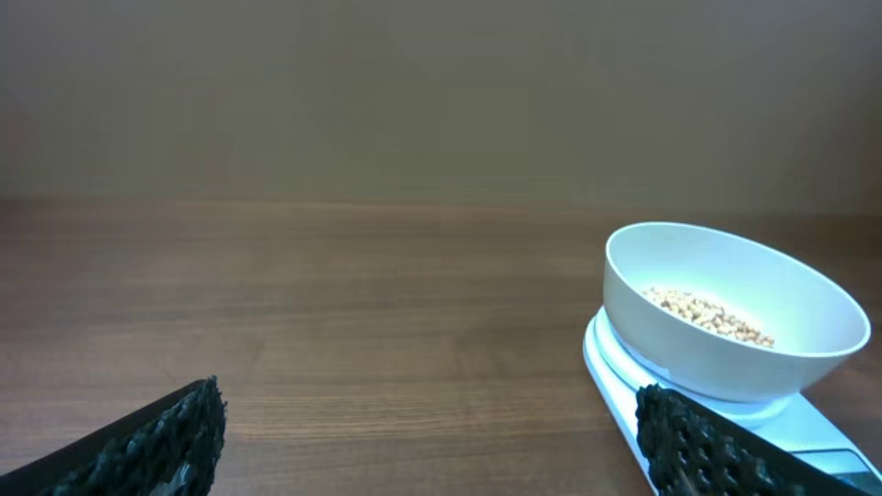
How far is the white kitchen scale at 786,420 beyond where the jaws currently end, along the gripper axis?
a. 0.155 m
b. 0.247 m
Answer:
a
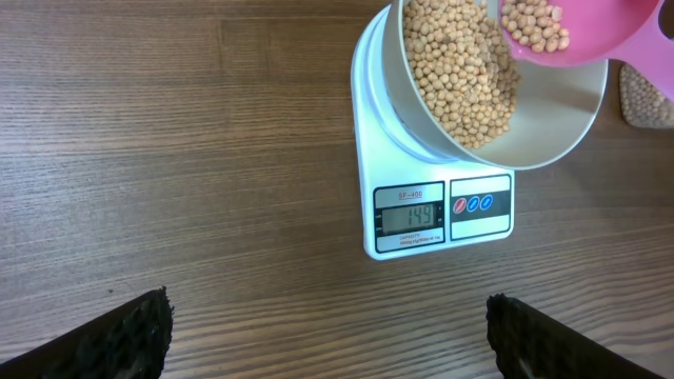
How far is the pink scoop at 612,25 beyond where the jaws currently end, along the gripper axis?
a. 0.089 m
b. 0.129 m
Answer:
b
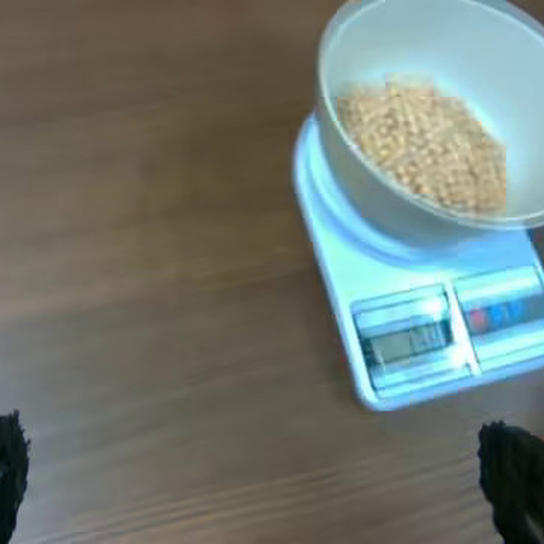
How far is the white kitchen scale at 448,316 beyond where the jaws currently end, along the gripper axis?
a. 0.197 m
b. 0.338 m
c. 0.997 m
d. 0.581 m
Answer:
a
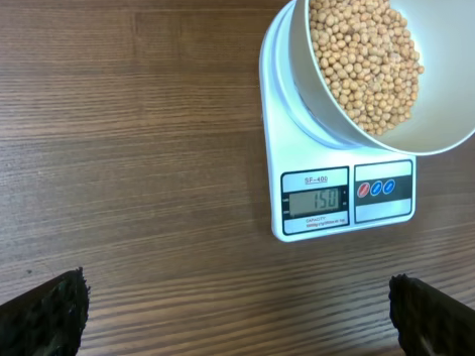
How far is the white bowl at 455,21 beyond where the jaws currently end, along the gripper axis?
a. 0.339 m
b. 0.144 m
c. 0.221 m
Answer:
c
